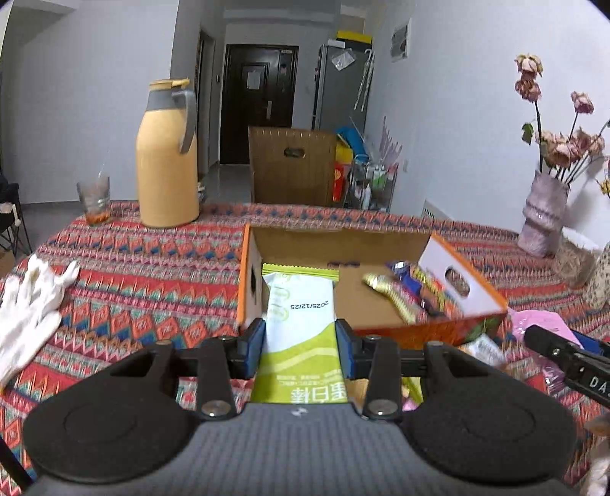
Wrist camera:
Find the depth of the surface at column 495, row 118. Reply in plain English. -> Along the camera's viewing axis, the surface at column 495, row 118 is 92.0 cm out.
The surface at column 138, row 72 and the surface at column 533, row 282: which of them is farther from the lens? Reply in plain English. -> Between the surface at column 138, row 72 and the surface at column 533, row 282, the object deeper in the scene is the surface at column 138, row 72.
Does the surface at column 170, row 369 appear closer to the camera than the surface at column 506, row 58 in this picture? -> yes
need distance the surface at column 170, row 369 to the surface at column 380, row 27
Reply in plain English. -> The distance of the surface at column 170, row 369 from the surface at column 380, row 27 is about 325.4 cm.
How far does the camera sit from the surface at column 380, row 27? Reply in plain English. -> In camera coordinates, the surface at column 380, row 27 has a depth of 214.6 cm.
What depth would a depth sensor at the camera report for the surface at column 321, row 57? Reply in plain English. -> The camera is separated from the surface at column 321, row 57 by 248.3 cm.
